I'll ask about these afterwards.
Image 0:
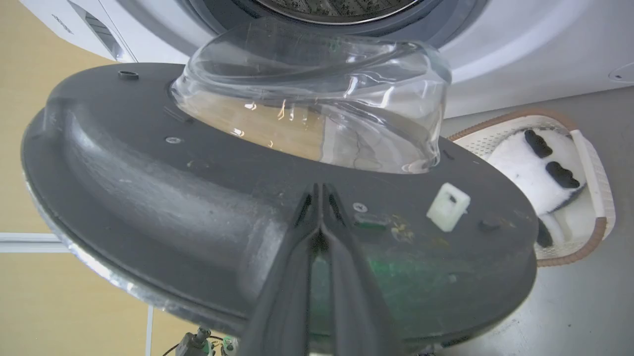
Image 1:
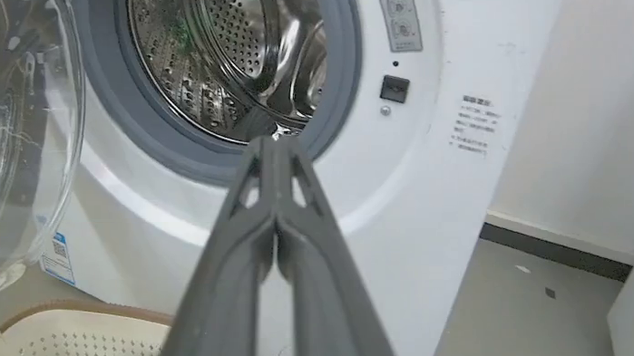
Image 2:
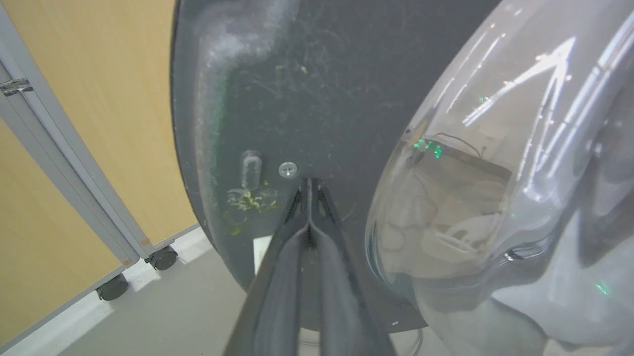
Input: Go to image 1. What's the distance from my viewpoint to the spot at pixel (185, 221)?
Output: 560mm
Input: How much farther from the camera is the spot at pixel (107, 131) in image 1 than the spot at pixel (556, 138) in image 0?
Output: 179mm
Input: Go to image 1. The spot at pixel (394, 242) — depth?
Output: 445mm
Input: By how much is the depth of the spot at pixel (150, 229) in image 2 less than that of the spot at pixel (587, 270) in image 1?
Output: 408mm
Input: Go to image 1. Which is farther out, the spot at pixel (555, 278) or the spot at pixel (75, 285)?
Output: The spot at pixel (555, 278)
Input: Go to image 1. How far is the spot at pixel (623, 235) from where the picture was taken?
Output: 901mm
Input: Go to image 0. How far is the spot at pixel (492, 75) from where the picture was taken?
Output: 357mm
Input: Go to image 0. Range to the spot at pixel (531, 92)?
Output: 395mm
